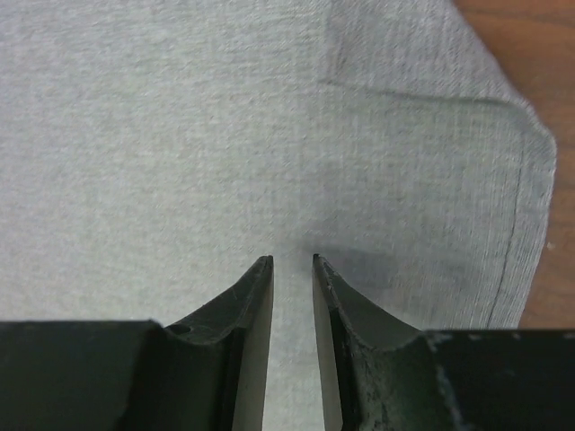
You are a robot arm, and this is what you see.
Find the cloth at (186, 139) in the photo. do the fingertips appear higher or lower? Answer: lower
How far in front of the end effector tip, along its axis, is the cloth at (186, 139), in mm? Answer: approximately 61 millimeters
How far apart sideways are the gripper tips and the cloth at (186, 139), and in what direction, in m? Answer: 0.052 meters left
